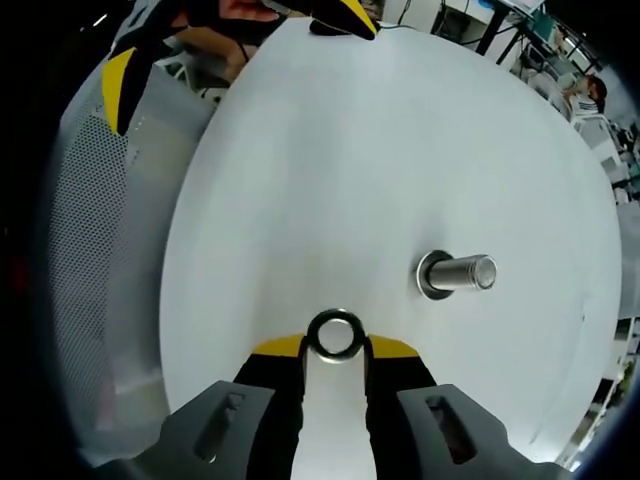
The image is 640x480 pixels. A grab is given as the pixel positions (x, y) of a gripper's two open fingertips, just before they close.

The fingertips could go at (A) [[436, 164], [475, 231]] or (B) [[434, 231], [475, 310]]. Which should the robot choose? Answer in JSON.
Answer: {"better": "B", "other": "misses"}

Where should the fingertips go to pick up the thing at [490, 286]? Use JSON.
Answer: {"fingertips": [[452, 248], [453, 300]]}

